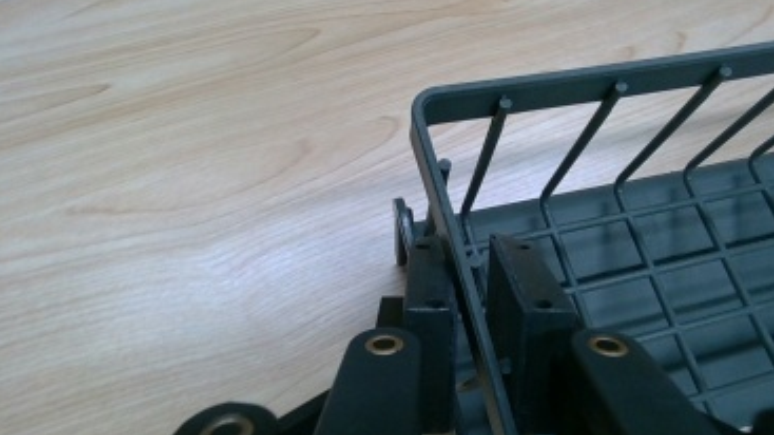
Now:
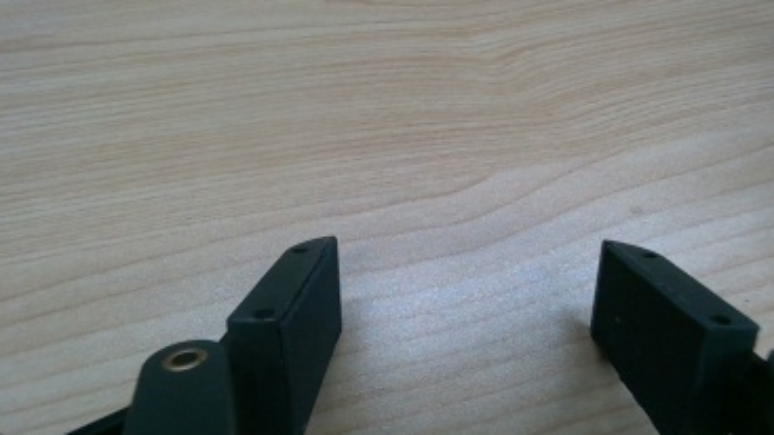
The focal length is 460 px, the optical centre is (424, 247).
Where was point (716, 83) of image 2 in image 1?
hidden
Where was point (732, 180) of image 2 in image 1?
hidden
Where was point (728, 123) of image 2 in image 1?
hidden
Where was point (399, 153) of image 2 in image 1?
[139, 394]
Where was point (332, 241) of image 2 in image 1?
on the gripper
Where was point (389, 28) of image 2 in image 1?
[132, 244]
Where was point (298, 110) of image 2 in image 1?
[46, 359]
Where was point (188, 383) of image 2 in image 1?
on the gripper
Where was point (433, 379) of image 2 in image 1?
out of view
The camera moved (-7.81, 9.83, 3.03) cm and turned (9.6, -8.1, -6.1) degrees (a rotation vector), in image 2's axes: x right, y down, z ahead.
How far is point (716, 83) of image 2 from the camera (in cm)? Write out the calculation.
In image 1: hidden, so can't triangulate
Depth ≈ 15.3 cm
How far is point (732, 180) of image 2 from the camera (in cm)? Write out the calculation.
In image 1: hidden, so can't triangulate
Depth ≈ 13.3 cm
